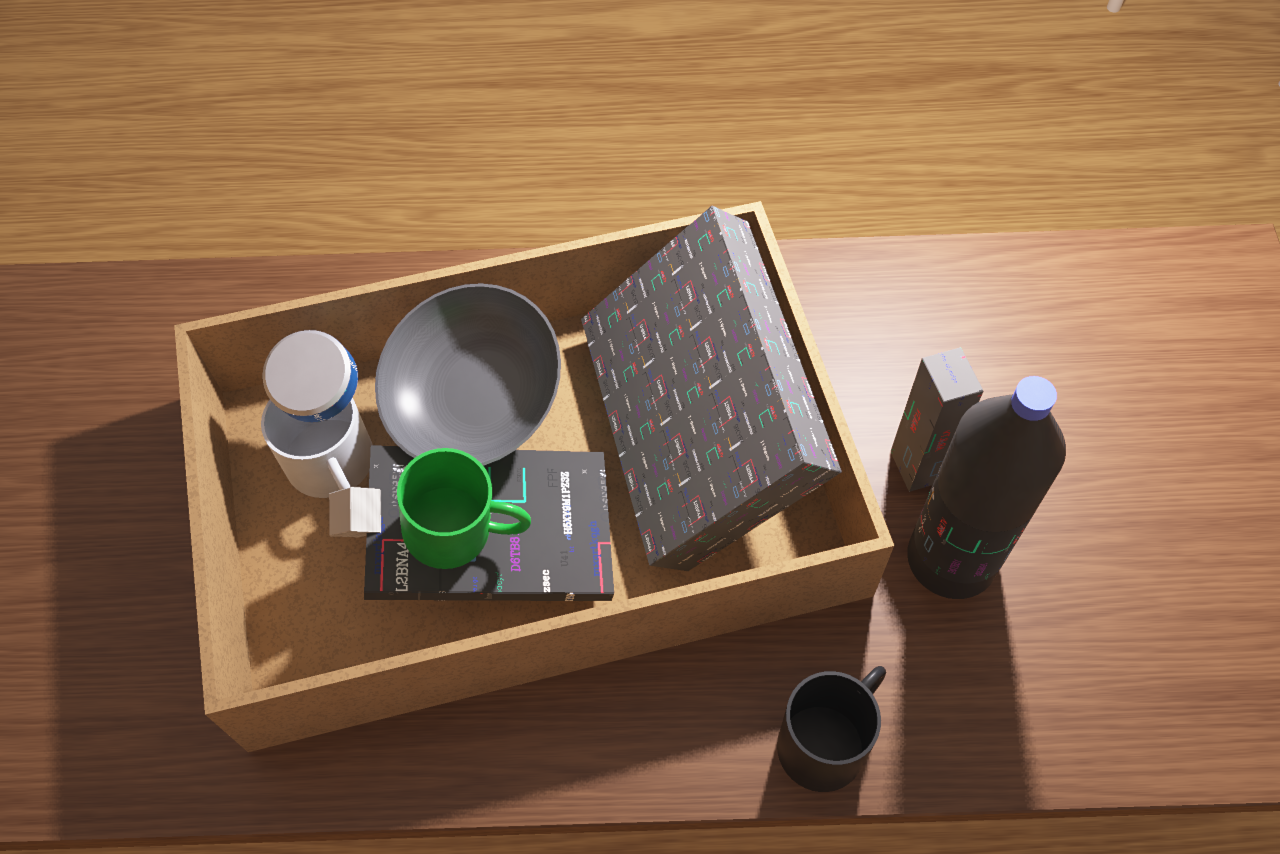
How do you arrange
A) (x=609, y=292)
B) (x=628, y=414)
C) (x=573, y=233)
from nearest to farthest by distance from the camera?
1. (x=628, y=414)
2. (x=609, y=292)
3. (x=573, y=233)

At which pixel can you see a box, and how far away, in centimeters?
(933,415), 111.3 centimeters

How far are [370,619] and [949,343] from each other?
0.667 metres

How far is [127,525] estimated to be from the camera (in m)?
1.232

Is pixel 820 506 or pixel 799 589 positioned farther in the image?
pixel 820 506

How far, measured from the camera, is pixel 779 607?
1141 millimetres

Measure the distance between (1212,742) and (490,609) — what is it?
2.205 ft

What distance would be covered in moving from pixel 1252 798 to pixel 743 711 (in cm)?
45.2

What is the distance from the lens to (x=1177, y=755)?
1.102 m

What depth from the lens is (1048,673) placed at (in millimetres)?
1141

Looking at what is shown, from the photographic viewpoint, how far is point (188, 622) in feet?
3.873

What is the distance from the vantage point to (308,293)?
1369mm

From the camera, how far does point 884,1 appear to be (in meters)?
2.625

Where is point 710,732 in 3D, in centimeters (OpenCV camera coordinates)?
(6.4, 27.8, 111.9)

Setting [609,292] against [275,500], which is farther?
[609,292]

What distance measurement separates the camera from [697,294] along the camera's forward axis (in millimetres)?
1178

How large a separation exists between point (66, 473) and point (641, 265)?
63.1 cm

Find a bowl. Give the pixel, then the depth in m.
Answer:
[468,373], 1.221 m

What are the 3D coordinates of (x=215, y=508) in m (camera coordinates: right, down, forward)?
(-0.401, 0.077, 1.160)
